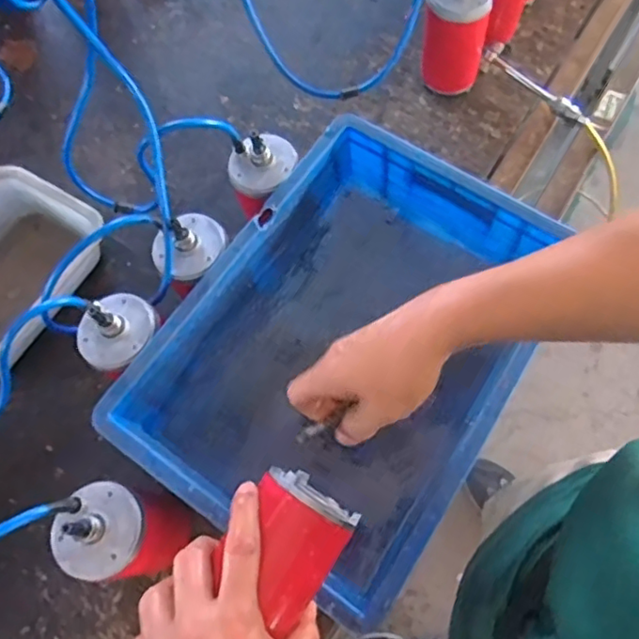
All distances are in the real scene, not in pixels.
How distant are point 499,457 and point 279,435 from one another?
87.2 centimetres

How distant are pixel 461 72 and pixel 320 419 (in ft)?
1.77

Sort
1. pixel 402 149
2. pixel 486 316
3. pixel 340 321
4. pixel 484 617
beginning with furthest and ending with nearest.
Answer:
1. pixel 340 321
2. pixel 402 149
3. pixel 484 617
4. pixel 486 316

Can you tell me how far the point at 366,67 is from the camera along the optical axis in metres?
0.82

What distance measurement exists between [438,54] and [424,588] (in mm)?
1065

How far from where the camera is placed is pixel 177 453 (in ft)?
1.94

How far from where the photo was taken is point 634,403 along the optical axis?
4.276 ft

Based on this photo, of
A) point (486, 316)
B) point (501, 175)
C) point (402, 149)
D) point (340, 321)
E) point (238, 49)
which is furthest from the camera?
point (238, 49)

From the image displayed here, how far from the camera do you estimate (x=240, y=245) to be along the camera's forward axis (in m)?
0.57

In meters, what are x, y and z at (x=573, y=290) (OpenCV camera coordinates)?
(0.167, -0.019, 0.371)

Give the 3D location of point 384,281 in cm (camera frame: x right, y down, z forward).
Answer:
(7.6, -4.4, 66.7)

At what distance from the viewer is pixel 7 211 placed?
751 millimetres

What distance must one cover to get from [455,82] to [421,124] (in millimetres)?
80

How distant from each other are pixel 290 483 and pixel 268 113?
1.778ft

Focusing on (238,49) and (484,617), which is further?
(238,49)

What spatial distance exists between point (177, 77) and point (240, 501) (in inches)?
24.77

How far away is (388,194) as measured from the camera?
671 mm

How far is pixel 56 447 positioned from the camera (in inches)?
26.61

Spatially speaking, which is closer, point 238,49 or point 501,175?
point 501,175

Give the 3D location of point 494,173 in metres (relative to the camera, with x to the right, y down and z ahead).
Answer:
(0.231, -0.193, 0.741)

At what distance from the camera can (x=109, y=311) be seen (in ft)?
1.83

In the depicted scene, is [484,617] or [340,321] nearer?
[484,617]

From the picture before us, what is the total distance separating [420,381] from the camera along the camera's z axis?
1.348 feet
